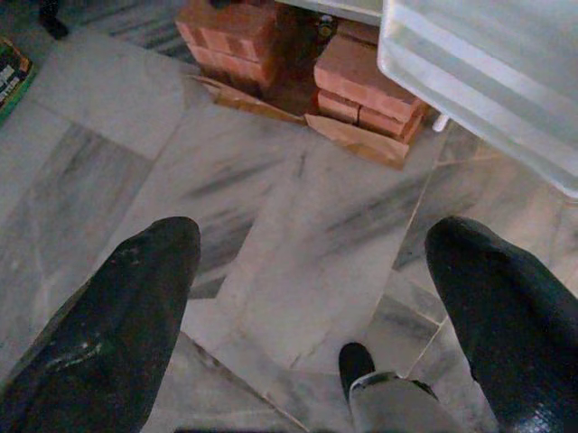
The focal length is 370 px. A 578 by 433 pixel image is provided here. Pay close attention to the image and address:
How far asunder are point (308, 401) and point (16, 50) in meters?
1.091

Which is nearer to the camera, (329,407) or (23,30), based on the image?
(329,407)

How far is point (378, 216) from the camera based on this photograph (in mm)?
744

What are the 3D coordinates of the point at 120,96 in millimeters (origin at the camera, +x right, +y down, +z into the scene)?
(-439, -312, 943)

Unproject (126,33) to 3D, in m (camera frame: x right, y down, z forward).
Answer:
(-0.445, -0.500, 0.991)

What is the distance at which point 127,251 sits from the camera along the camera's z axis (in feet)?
0.244

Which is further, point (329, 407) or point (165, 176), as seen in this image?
point (165, 176)

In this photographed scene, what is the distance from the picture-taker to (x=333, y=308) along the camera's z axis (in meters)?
0.711

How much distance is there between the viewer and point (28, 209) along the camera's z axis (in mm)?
907

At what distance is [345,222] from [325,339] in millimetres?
233

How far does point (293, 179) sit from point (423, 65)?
37.2cm

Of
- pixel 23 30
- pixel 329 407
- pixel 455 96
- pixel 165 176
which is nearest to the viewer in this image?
pixel 455 96

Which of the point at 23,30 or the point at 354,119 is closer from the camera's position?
the point at 354,119

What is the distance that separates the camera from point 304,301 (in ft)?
2.374

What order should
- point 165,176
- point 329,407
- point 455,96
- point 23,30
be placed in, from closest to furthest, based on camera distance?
point 455,96 → point 329,407 → point 165,176 → point 23,30

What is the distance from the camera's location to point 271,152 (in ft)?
2.704

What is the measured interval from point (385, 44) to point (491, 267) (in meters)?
0.491

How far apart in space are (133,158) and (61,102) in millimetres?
286

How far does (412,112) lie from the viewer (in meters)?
0.649

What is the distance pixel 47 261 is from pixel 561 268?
3.568ft

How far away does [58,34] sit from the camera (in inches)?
39.68

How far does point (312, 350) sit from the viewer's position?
0.697 m

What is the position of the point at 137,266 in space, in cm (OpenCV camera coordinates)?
(-2.9, 0.9, 6.9)
